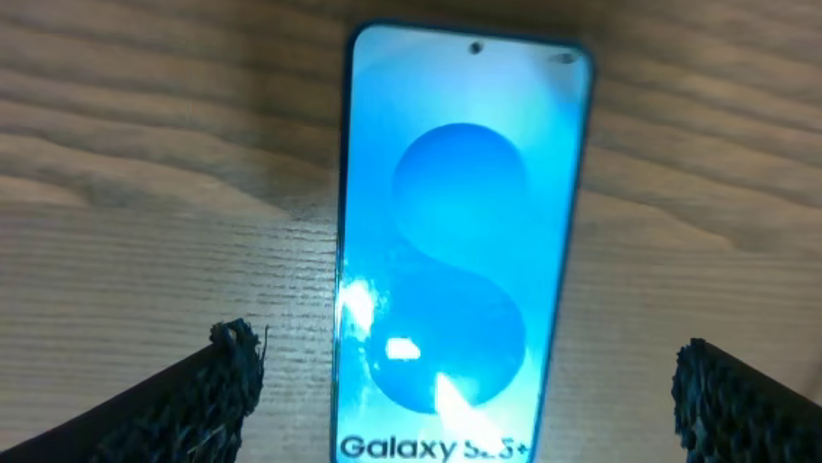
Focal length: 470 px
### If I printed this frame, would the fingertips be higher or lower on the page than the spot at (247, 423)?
higher

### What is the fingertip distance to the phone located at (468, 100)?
0.080 m

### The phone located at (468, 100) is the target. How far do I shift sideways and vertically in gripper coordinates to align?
right: 0.001 m, up: 0.037 m

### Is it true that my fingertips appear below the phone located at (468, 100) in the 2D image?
yes

